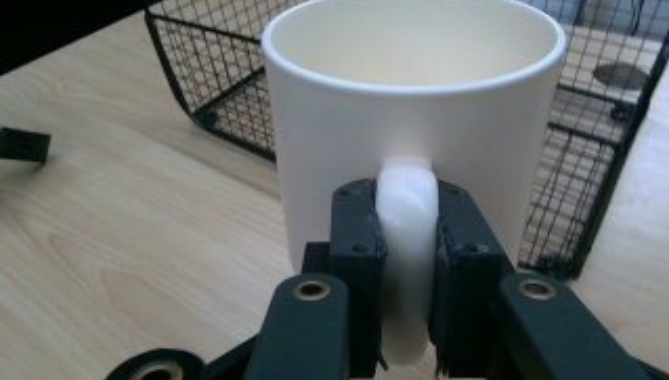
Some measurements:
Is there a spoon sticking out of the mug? No, there isn't.
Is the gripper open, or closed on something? Closed on the mug's handle
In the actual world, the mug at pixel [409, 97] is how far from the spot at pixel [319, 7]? approx. 8.2 cm
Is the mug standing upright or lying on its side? The mug is standing upright.
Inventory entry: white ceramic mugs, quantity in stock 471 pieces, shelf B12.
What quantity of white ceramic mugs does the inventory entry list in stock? 471 pieces
